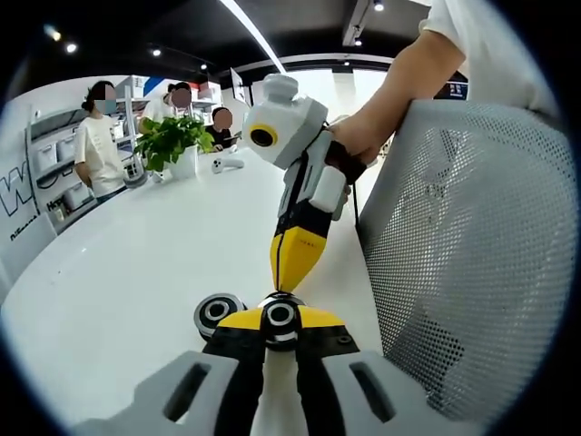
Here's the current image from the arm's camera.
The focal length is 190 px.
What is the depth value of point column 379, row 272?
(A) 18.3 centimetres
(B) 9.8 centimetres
A
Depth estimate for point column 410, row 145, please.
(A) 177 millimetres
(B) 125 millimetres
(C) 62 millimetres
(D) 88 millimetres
A
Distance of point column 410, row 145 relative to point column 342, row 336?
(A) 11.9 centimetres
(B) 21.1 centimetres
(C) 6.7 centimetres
B
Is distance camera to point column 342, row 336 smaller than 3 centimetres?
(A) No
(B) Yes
A
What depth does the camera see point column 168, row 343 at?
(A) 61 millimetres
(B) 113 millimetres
B
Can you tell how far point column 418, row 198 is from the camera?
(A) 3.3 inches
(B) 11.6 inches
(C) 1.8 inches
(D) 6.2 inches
D
